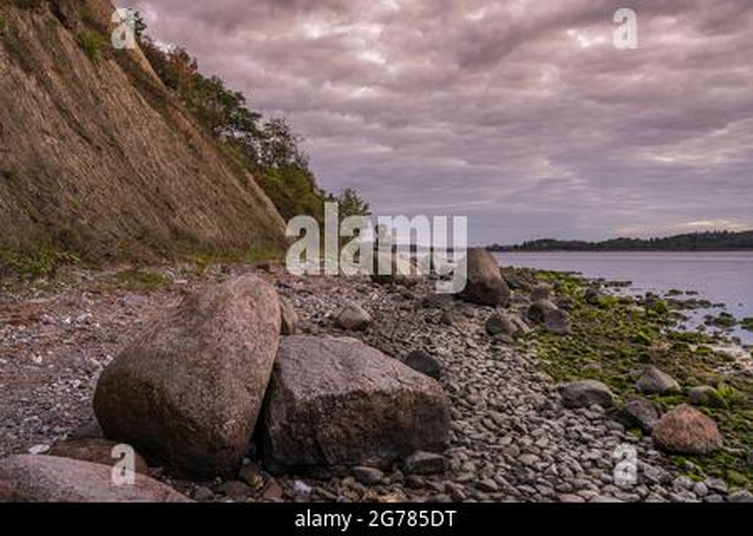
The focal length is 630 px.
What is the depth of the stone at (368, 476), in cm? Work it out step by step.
Opposite edges: (352, 473), (384, 477)
Real size ≈ 35.3 cm
Apparent size = √((384 − 352)² + (477 − 473)²) = 32 px
Depth = focal length × real size / apparent size = 630 × 35.3 / 32 = 695.0 cm
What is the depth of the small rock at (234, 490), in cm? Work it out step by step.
Opposite edges: (214, 490), (250, 491)
Real size ≈ 36.8 cm
Apparent size = √((250 − 214)² + (491 − 490)²) = 36 px
Depth = focal length × real size / apparent size = 630 × 36.8 / 36 = 644.0 cm
